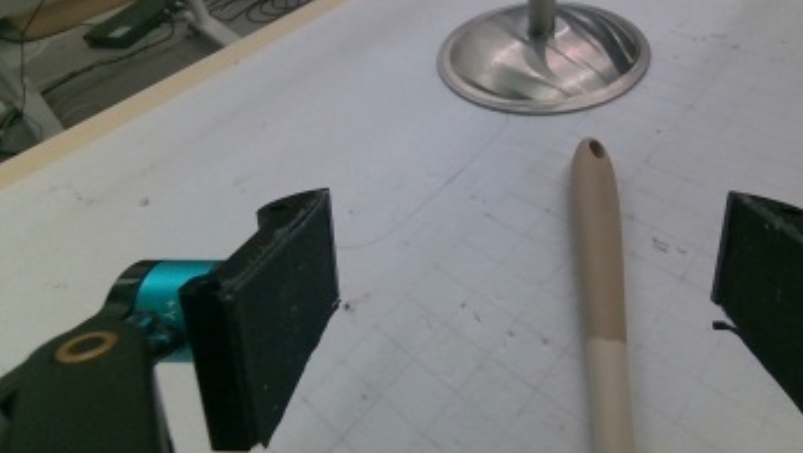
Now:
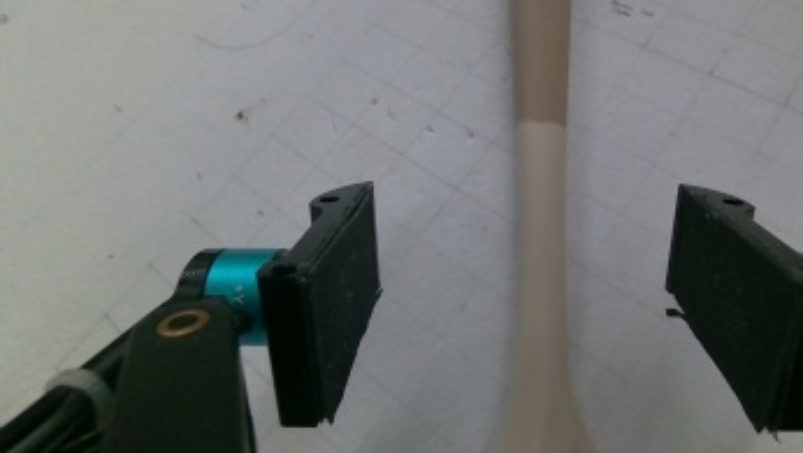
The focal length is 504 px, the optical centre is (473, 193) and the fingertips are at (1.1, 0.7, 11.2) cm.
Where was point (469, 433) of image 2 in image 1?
out of view
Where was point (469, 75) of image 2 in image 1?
[542, 290]
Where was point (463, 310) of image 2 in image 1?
out of view
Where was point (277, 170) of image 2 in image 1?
[379, 359]
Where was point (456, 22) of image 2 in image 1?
[528, 244]
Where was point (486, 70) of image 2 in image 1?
[555, 287]
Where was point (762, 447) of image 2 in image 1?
out of view
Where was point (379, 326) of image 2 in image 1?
out of view
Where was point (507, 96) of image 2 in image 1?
[574, 311]
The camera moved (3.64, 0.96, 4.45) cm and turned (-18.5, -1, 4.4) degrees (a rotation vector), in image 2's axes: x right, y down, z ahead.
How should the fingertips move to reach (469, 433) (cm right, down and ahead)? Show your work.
Match in image 1: out of view, so can't triangulate
Estimated depth: about 13.0 cm
Right of the camera = (x - centre x) * depth / focal length = (469 - 473) * 13.0 / 504 = -0.1 cm
Down from the camera = (y - centre y) * depth / focal length = (433 - 193) * 13.0 / 504 = 6.2 cm
From the fingertips = (right, down, depth) - fingertips = (-0.1, 6.2, 13.0) - (1.1, 0.7, 11.2) = (-1.2, 5.5, 1.8) cm
Would the fingertips close on that exact spot? no
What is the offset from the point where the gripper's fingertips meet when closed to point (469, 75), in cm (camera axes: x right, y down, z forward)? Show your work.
Match in image 1: (542, 290)
Lens distortion: small
Corrected for the turn = (542, 290) rotated by (18.5, 1, -4.4) degrees = (551, 120)
Disparity in x = 551 - 469 = 82 px
Pixels from centre = 551 - 473 = 78 px
Depth = (focal length * move right - pixels from centre * move ahead) / disparity = (504 * 3.64 - 78 * 4.45) / 82 = (1834.56 - 347.1) / 82 = 1487.46 / 82 = 18.1 cm
Right of the camera = (x - centre x) * depth / focal length = (469 - 473) * 18.1 / 504 = -0.1 cm
Down from the camera = (y - centre y) * depth / focal length = (75 - 193) * 18.1 / 504 = -4.2 cm
From the fingertips = (right, down, depth) - fingertips = (-0.1, -4.2, 18.1) - (1.1, 0.7, 11.2) = (-1.2, -4.9, 6.9) cm
Would the fingertips close on that exact spot? no
